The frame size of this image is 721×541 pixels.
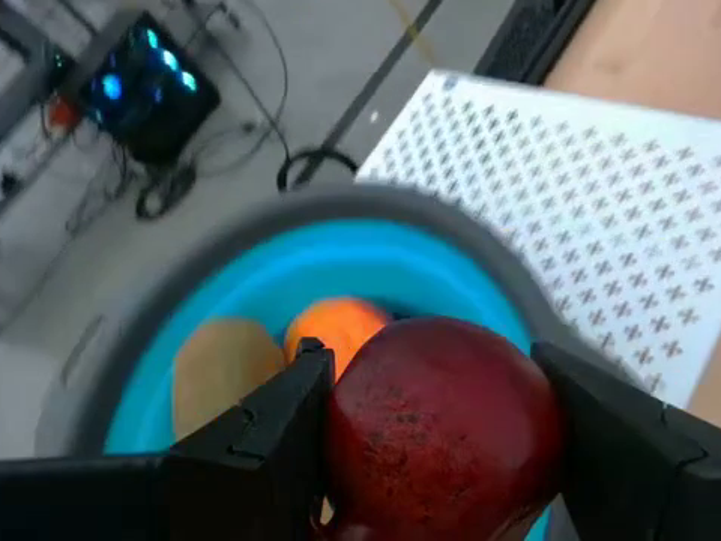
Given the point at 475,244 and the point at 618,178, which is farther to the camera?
the point at 618,178

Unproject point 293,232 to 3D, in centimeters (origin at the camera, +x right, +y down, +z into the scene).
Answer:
(-3.0, -1.7, 22.4)

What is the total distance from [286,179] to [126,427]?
4.845ft

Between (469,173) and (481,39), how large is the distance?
1.79 metres

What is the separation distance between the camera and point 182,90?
7.555 feet

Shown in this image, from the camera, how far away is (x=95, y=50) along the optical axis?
2.11 m

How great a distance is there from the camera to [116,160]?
8.263 feet

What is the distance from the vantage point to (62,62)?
2.13m

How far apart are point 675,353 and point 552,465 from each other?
149mm

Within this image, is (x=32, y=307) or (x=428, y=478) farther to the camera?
(x=32, y=307)

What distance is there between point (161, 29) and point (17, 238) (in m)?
1.41

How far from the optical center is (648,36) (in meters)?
0.44

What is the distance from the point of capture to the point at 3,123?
2.12m

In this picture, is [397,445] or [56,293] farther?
[56,293]

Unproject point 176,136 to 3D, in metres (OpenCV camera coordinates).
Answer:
(-0.869, -0.638, 2.363)

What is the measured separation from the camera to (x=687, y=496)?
54 millimetres

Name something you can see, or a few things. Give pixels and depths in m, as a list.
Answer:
- dark red round fruit [443,424]: 0.075 m

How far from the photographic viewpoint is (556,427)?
8.1cm
